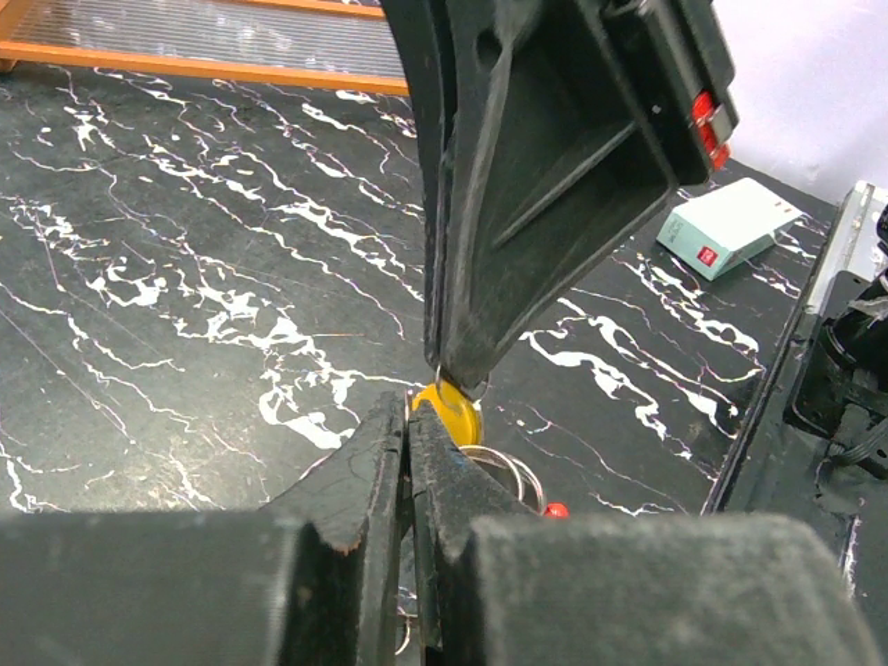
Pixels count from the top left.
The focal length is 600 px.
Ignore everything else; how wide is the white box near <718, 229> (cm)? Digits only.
6.0
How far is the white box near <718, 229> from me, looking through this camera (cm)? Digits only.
44.9
